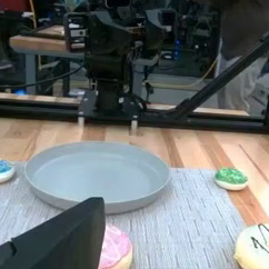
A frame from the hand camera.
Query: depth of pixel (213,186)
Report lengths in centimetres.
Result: ~52.0 centimetres
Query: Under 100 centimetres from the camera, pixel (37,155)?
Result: Yes
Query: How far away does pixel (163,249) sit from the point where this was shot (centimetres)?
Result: ~37.5 centimetres
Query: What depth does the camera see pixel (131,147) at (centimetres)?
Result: ~58.2 centimetres
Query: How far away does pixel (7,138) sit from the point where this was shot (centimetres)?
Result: ~64.9 centimetres
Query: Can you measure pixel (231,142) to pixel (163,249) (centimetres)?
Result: ~39.0 centimetres
